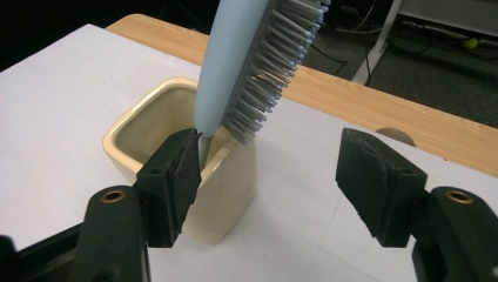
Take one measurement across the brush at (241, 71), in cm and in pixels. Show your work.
Real span ~ 4.0 cm
Opposite edges: (205, 54), (280, 90)
Span in the image = sqrt((280 - 205)**2 + (90 - 54)**2) = 83 px
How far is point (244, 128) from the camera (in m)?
0.145
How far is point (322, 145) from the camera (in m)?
0.285
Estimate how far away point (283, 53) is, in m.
0.117
